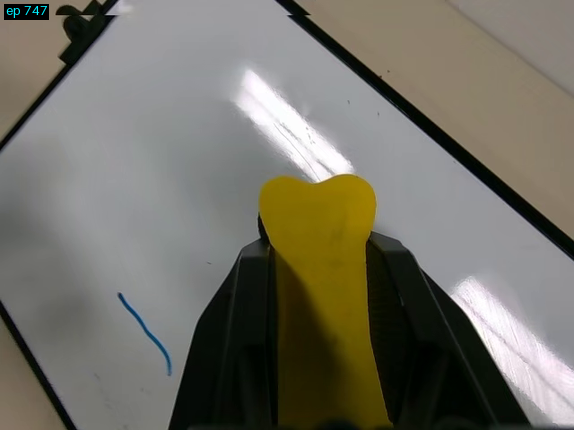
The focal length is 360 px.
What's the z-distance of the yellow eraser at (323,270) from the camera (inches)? Maybe 3.5 inches.
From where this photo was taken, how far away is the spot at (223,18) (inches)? 6.4 inches.
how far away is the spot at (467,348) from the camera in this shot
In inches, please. Around 2.4 inches.
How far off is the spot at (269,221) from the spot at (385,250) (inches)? 1.2 inches
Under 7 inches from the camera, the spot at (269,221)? Yes.
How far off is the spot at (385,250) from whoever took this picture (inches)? Maybe 3.2 inches.
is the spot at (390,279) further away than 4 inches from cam No.
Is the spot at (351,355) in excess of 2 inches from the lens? Yes.
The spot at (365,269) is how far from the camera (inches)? 3.5 inches or so.
